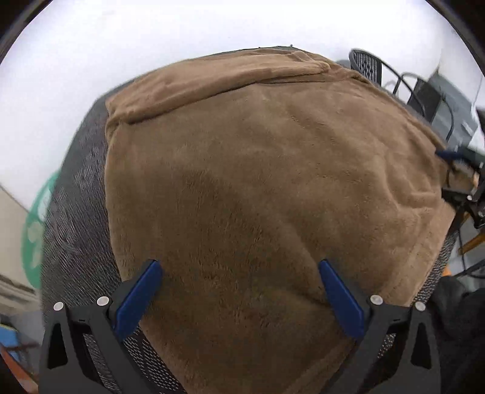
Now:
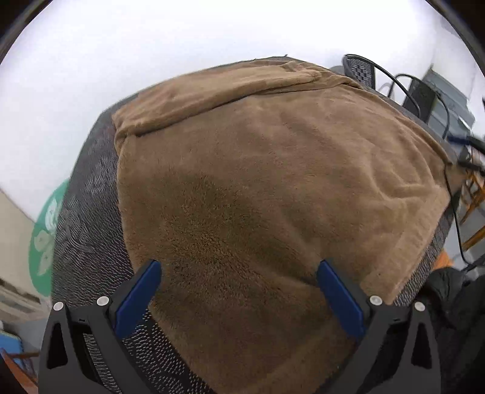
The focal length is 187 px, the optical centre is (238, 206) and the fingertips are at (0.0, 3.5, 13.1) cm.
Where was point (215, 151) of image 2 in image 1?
[213, 143]
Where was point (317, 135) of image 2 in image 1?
[326, 132]
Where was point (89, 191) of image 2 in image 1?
[78, 185]
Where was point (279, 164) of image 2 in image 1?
[284, 161]
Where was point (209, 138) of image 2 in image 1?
[207, 129]
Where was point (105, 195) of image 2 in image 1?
[94, 190]
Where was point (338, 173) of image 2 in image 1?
[350, 175]
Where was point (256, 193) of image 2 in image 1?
[259, 194]
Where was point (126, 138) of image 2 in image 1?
[117, 127]
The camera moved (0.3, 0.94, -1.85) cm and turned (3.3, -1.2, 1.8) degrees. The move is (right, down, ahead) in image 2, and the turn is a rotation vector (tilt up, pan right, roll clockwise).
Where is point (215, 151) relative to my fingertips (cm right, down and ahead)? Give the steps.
Match in image 1: (213, 143)
Lens distortion: small
Corrected for the turn = (213, 143) rotated by (-3.3, 1.2, -1.8) degrees = (216, 156)
Disparity in y = 156 − 151 = 5 px, too small to triangulate
Estimated depth ≈ 18.5 cm
Right of the camera ≈ -2.3 cm
Down from the camera ≈ -5.7 cm
Offset = (right, down, depth) − fingertips = (-2.3, -5.7, 18.5) − (0.0, 3.5, 13.1) = (-2.3, -9.2, 5.4) cm
Would the fingertips close on that exact spot? no
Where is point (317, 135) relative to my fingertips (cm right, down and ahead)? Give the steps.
Match in image 1: (326, 132)
Lens distortion: too large to triangulate
Estimated depth ≈ 18.3 cm
Right of the camera ≈ 8.7 cm
Down from the camera ≈ -7.8 cm
Offset = (right, down, depth) − fingertips = (8.7, -7.8, 18.3) − (0.0, 3.5, 13.1) = (8.7, -11.3, 5.2) cm
Would the fingertips close on that exact spot? no
